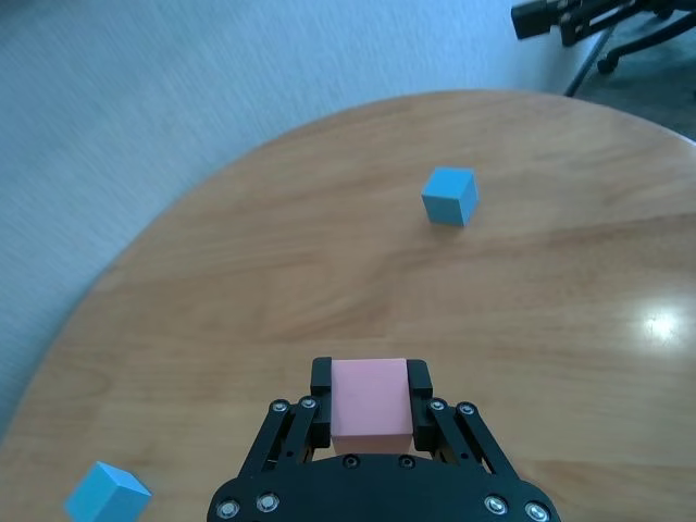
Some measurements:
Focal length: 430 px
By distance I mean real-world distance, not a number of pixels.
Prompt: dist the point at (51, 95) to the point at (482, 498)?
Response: around 19.1 in

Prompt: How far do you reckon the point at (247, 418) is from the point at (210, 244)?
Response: around 8.0 in

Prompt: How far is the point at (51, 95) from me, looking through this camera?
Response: around 15.8 in

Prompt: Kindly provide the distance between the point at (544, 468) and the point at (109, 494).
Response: around 9.7 in

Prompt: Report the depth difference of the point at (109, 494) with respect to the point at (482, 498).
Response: around 6.2 in

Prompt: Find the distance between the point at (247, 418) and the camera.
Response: around 11.4 in

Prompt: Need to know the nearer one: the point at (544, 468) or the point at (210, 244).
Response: the point at (544, 468)

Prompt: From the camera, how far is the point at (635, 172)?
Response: around 11.7 in

